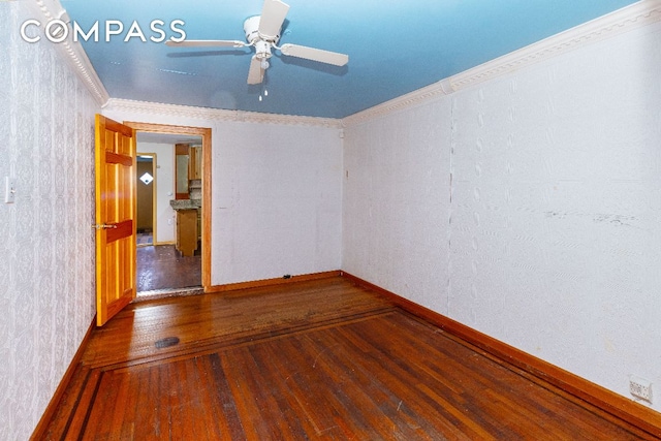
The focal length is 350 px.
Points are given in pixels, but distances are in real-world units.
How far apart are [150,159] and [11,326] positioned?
9.95 meters

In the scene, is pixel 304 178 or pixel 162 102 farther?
pixel 304 178

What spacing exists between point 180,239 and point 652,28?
7159 millimetres

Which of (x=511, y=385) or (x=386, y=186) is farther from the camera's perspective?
(x=386, y=186)

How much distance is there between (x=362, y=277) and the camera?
16.4 ft

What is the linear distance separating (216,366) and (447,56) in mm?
3033

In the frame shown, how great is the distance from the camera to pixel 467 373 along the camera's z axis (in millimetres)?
2641

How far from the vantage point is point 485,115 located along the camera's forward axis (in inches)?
119

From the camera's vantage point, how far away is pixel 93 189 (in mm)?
3281

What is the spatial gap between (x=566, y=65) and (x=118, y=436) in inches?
144

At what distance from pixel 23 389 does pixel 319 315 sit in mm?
2514

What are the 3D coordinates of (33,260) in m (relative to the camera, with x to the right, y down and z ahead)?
(-1.58, 0.21, 1.86)

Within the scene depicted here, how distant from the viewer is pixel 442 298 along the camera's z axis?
11.6 ft

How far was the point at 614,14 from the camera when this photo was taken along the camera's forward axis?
6.90ft

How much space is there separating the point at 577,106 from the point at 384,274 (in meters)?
2.76

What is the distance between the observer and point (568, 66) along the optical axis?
95.3 inches

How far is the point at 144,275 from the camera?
5.36m

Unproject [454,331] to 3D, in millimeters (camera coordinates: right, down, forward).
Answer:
(1197, 1063, 3361)

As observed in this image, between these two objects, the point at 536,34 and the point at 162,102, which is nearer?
the point at 536,34

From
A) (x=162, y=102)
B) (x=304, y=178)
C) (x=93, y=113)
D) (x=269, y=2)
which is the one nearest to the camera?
(x=269, y=2)

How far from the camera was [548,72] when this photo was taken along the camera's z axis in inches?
99.8

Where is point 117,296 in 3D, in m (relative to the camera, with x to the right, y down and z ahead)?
(-2.23, 0.80, 3.65)

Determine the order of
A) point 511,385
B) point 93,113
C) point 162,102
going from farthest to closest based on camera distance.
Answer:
point 162,102
point 93,113
point 511,385
